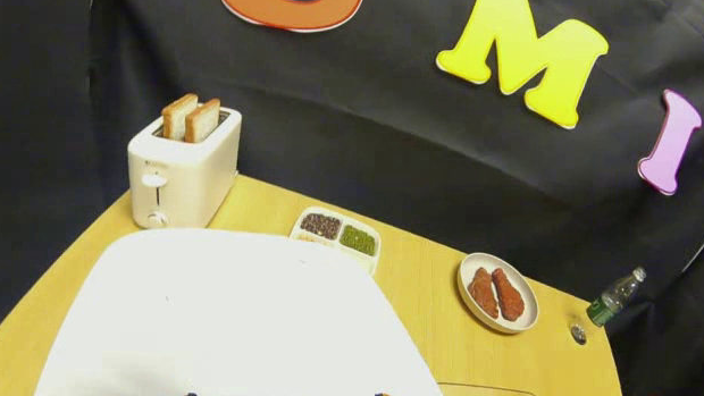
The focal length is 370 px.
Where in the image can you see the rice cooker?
(234,342)

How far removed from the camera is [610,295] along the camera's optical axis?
57.7cm

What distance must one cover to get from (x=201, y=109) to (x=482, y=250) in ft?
2.32

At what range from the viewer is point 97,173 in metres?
0.72

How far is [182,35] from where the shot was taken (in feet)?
1.99

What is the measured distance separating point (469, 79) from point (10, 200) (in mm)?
974

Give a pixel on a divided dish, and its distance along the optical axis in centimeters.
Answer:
[336, 236], 62.2 centimeters

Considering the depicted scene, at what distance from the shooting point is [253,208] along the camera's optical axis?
628 mm

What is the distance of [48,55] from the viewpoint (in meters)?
0.46

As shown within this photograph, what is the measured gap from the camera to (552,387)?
1.547 feet

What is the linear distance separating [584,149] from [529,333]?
46.1 centimetres

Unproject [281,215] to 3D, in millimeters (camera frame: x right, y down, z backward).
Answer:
(-126, 33, -637)

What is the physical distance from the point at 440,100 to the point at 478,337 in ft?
1.63

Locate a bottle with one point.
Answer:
(614, 296)

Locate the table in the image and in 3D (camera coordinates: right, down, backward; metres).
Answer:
(30, 319), at (-0.406, 0.156, -0.298)

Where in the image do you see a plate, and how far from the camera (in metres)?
(496, 293), 0.636 metres

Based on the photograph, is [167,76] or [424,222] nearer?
[167,76]

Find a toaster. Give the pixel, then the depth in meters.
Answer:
[183, 166], 0.450 meters

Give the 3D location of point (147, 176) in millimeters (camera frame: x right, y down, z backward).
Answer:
(-282, -44, -450)

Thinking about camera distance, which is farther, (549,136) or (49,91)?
(549,136)

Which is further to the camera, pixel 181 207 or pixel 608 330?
pixel 608 330

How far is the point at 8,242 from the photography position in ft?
1.73

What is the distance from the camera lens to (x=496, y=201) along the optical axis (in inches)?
30.61
